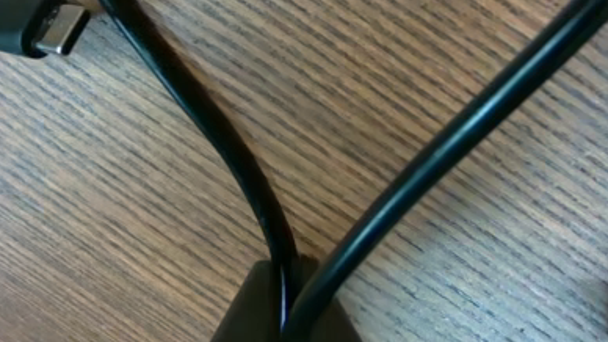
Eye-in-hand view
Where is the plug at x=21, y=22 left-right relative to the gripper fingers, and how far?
1.6 inches left
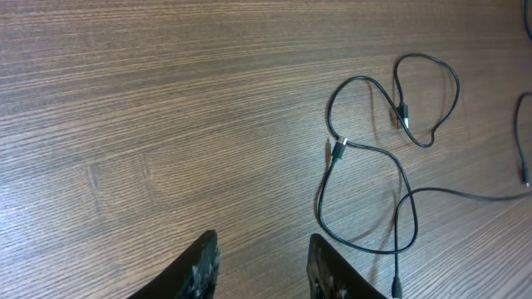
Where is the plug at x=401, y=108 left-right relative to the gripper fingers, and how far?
6.6 inches right
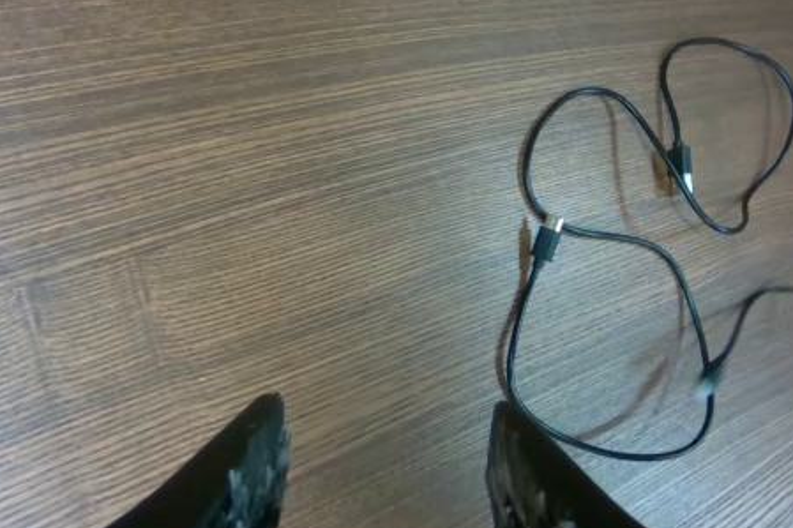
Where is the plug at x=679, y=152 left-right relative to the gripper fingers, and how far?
6.6 inches right
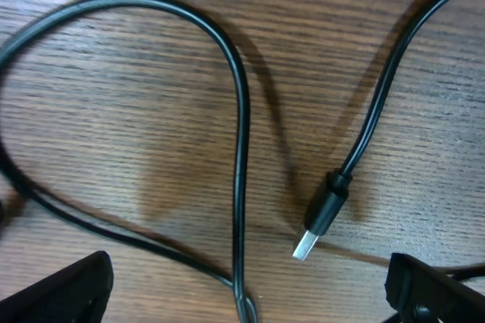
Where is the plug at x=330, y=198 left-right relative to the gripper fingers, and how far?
0.9 inches right
